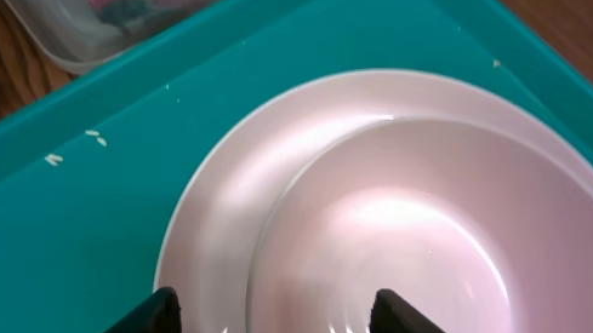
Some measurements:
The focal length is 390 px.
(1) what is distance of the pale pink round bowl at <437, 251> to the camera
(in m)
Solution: 0.167
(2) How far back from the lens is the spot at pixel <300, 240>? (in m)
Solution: 0.159
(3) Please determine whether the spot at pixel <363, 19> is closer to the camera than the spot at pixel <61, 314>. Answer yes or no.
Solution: No
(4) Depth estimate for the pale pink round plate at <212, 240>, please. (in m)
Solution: 0.144
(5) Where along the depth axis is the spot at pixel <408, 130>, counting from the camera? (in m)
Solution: 0.167
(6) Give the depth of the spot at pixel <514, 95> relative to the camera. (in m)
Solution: 0.205
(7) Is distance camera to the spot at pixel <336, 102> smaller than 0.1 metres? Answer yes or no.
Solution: No
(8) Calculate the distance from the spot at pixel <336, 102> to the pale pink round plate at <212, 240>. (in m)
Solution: 0.076
